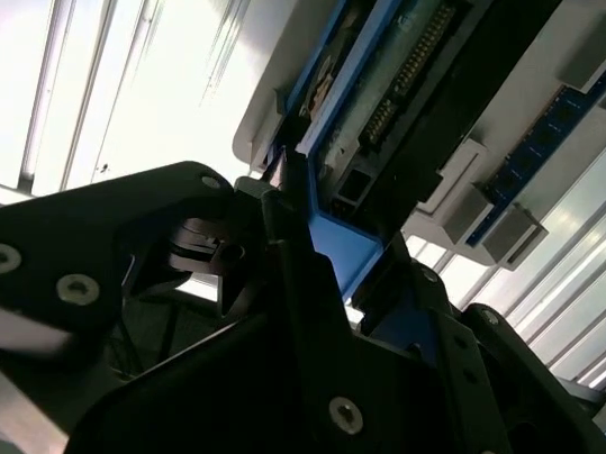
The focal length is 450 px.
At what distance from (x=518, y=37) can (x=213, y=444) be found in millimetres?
107

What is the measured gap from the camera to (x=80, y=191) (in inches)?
3.44

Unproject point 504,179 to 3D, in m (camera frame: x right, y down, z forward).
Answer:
(0.122, -0.029, 0.270)

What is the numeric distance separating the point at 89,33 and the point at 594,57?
0.27 m

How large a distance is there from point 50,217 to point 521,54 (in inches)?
4.27

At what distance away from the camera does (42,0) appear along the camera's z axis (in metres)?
0.22

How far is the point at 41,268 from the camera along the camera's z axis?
0.07 meters

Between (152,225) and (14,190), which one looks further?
(14,190)

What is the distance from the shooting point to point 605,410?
40.6 centimetres

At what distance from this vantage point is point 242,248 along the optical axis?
0.12m

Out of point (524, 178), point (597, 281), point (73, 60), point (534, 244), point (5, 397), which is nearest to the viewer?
point (5, 397)

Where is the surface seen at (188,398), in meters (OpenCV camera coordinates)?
(-0.017, 0.026, 0.067)

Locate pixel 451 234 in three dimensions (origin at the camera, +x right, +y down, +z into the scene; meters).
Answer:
(0.095, 0.005, 0.286)

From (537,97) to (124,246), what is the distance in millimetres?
252

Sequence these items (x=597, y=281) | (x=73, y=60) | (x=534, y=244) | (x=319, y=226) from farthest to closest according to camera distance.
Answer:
(x=597, y=281), (x=534, y=244), (x=73, y=60), (x=319, y=226)

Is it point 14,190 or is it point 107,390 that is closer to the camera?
point 107,390

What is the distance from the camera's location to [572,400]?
0.337ft

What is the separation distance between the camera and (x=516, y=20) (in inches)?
4.04

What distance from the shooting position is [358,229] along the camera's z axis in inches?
5.06

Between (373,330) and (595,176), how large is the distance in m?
0.25

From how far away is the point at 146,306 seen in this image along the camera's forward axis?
1.35 meters

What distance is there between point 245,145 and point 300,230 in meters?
0.16

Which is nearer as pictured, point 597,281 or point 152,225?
point 152,225
